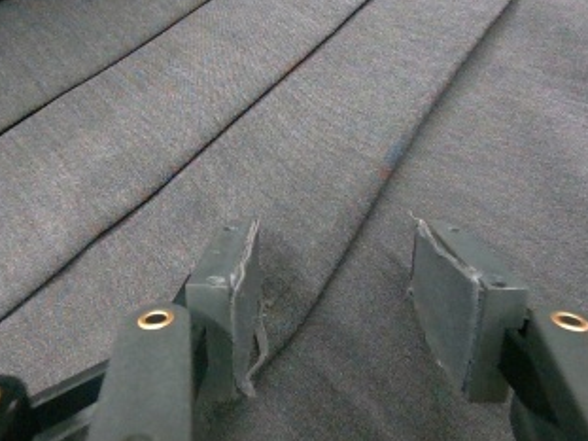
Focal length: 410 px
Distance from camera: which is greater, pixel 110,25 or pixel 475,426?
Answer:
pixel 110,25
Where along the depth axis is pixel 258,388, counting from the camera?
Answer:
87mm
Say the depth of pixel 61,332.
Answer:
97mm
